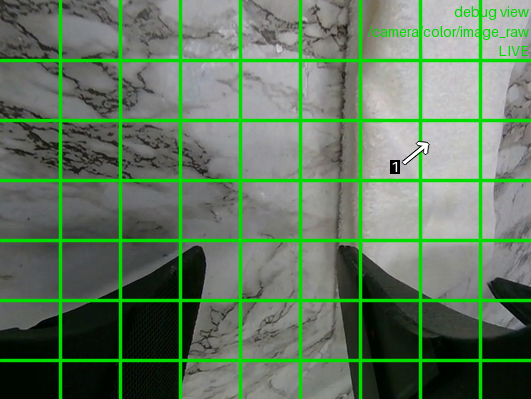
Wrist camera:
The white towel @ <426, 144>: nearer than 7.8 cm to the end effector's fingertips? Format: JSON {"result": false}
